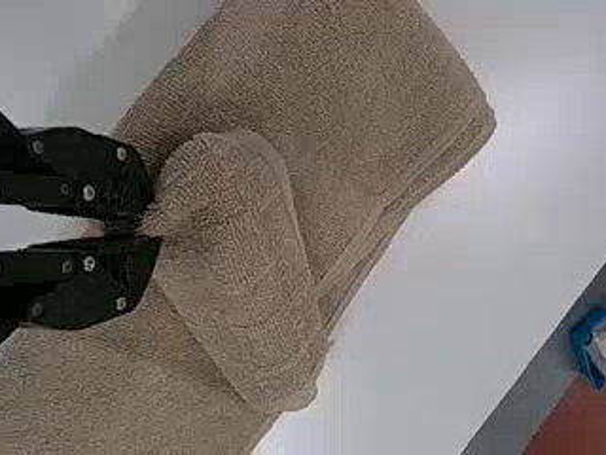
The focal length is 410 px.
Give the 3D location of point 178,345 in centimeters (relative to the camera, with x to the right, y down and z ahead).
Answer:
(-7.6, 7.2, 25.0)

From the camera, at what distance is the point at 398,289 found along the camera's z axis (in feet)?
1.015

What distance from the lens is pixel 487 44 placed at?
0.946 feet

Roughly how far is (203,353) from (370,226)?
13.4 centimetres

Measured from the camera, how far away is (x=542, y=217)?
0.345 meters

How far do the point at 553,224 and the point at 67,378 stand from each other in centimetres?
38.0

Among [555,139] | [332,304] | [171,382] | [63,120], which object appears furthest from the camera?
[555,139]

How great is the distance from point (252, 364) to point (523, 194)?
0.827ft

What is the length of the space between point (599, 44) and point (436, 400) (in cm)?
31.8

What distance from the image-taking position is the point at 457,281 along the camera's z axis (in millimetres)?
329

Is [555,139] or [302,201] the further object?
[555,139]

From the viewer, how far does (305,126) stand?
0.793 ft

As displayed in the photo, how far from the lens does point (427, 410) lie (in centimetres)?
34.9

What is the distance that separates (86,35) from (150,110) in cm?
4.8

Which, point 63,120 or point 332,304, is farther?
point 332,304

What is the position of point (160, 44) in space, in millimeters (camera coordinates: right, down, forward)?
(-76, -97, 216)

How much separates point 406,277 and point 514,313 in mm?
125

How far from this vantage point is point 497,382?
0.373 metres

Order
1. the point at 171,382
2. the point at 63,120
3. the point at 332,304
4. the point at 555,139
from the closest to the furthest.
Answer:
the point at 63,120
the point at 171,382
the point at 332,304
the point at 555,139

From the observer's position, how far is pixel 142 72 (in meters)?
0.216

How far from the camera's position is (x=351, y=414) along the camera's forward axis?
0.322 meters

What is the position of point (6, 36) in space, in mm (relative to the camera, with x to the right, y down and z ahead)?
(-142, -91, 193)

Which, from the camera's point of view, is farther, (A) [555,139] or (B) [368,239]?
(A) [555,139]
